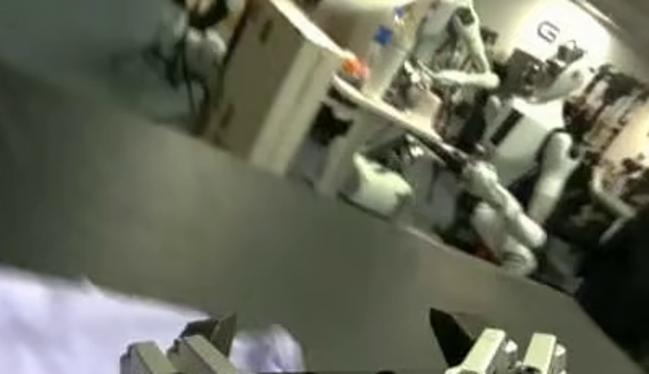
Please report the distance between the lens and the spot at (303, 93). Tell me briefly. I'd say 1.34 metres.
Compute the norm of the vector from the spot at (195, 21) to the spot at (245, 182). Tell me briefly. They're about 3.28 metres apart.
Are the camera and the spot at (75, 70) separated by more than 1 metre? Yes.
Say how much deeper the spot at (486, 7) sits than the spot at (115, 146). Tell me briefly. Roughly 6.12 metres.
